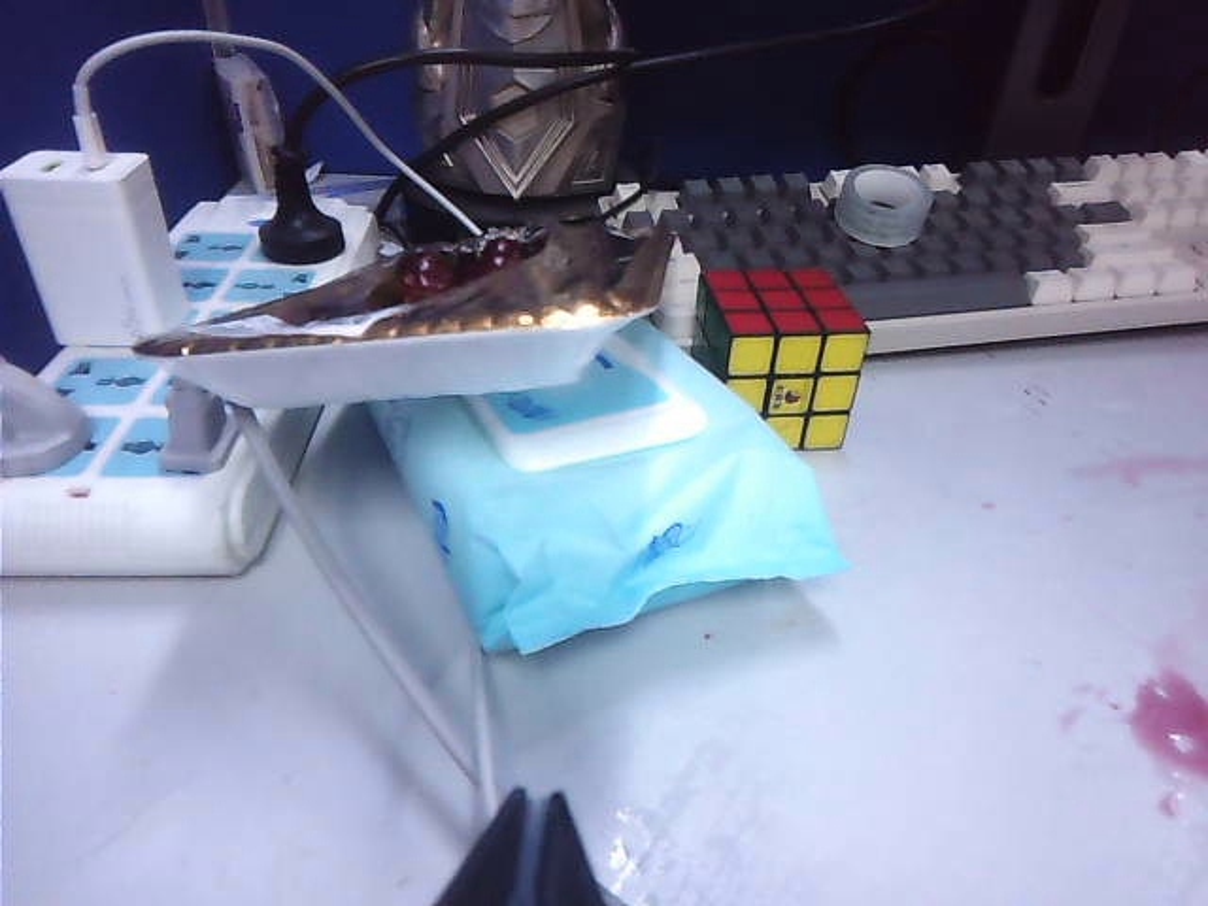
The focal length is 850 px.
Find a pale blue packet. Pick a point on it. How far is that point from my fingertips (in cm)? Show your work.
Where the fingertips would meet: pixel (536, 798), depth ~ 9.5 cm
Pale blue packet: pixel (606, 501), depth ~ 25.0 cm
Ahead = object depth - fingertip depth = 25.0 - 9.5 = 15.5 cm
Right of the fingertips ~ 0.5 cm
Down from the fingertips ~ -2.4 cm
Total distance = sqrt(ahead**2 + right**2 + down**2) = sqrt(15.5**2 + 0.5**2 + (-2.4)**2) = 15.7 cm
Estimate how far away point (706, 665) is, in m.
0.26
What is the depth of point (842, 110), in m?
0.58
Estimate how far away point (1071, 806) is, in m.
0.23
